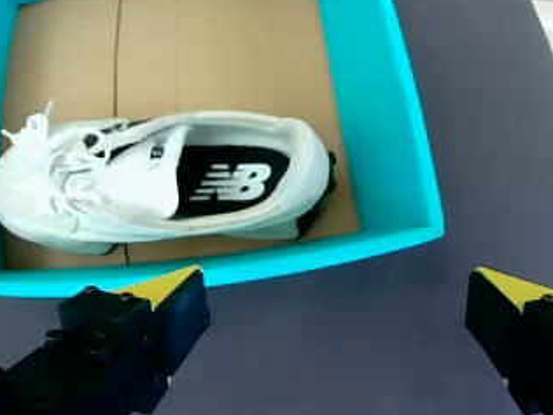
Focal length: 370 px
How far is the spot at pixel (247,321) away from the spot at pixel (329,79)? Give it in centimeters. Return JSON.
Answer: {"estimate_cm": 23.3}
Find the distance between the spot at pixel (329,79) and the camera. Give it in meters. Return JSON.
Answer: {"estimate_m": 0.329}
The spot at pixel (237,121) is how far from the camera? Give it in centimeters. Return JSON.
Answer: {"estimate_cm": 23.6}
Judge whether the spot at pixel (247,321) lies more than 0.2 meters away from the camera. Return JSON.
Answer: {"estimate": true}
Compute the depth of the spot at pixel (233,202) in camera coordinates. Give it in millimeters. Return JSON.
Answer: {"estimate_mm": 271}
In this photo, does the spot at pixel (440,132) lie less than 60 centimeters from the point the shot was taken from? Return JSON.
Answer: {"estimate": true}
